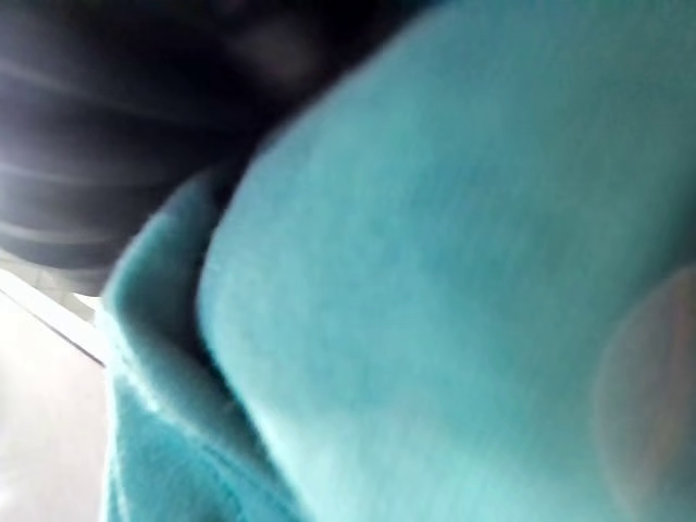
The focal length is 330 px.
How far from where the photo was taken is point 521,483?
70 mm

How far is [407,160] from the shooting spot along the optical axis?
83 millimetres

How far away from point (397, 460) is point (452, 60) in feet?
0.307

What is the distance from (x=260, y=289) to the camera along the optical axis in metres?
0.069

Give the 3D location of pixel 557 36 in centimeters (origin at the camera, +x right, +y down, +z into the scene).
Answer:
(5.0, -5.4, 7.5)

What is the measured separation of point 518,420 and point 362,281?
45 mm

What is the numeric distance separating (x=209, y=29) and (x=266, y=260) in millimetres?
39

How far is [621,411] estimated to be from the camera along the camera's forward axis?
0.067 meters

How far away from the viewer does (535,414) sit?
7.0cm

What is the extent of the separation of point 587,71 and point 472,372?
0.237 ft

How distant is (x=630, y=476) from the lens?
66 mm

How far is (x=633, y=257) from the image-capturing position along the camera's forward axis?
70 mm

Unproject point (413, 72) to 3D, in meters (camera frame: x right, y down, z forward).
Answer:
(0.018, -0.049, 0.080)

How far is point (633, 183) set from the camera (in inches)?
2.72

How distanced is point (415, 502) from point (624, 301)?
6.4 cm

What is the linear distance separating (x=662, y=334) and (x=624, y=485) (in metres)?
0.032

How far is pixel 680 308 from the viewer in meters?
0.066

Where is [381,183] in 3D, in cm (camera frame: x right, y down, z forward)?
(1.0, -2.3, 8.3)
